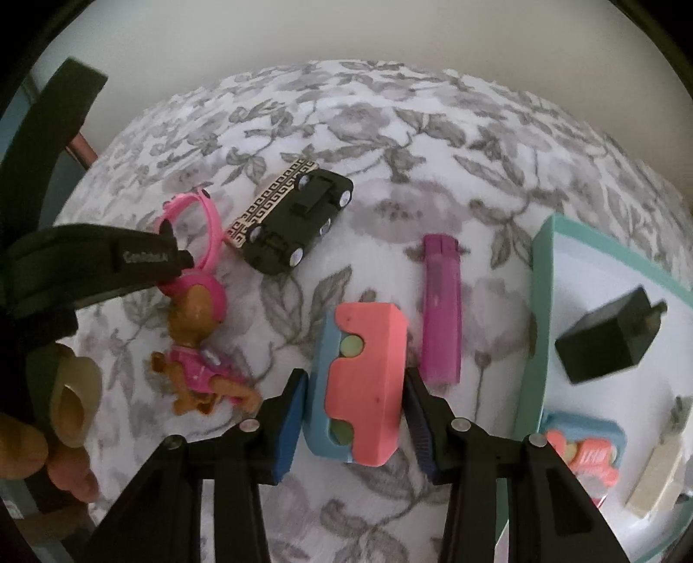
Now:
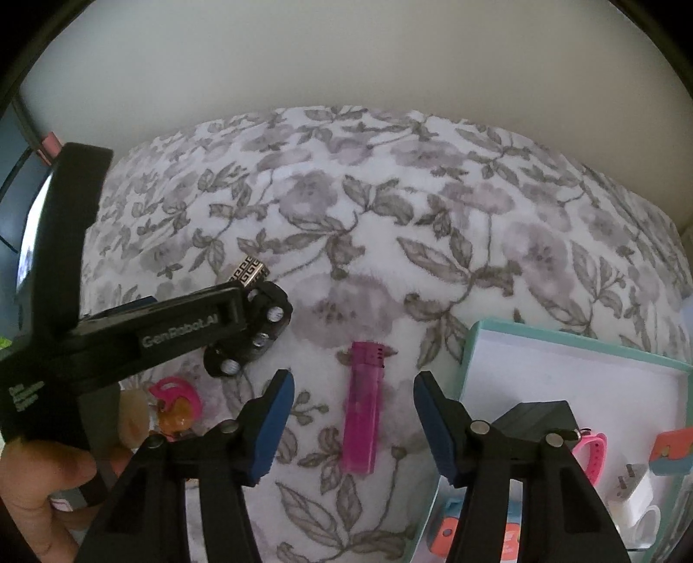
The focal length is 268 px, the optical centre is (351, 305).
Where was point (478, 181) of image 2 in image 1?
[517, 125]
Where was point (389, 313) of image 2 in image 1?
[456, 214]
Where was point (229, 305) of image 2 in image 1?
moved
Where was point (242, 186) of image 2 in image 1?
[283, 113]
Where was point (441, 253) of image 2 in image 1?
[497, 173]
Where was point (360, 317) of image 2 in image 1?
[426, 216]
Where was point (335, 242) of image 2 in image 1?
[393, 152]
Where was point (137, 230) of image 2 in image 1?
[158, 164]
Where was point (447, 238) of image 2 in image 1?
[499, 162]
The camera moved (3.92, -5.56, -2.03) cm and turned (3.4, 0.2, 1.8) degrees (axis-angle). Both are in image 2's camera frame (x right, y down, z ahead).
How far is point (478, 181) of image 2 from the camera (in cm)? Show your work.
Same point in image 1: (517, 125)
Lens distortion: too large to triangulate
Depth ≈ 21.4 cm
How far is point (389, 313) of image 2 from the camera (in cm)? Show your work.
Same point in image 1: (456, 214)
Lens distortion: too large to triangulate
Depth ≈ 17.7 cm
